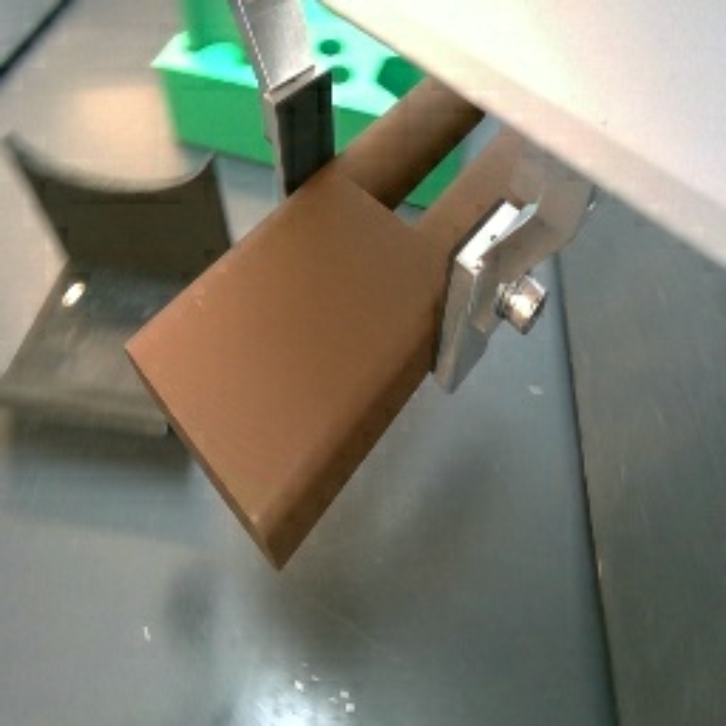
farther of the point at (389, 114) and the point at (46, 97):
The point at (46, 97).
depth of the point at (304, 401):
0.11m.
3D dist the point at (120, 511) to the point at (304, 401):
0.16m.
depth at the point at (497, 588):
0.21m.
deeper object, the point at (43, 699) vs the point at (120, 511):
The point at (120, 511).
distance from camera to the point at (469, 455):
0.24m.
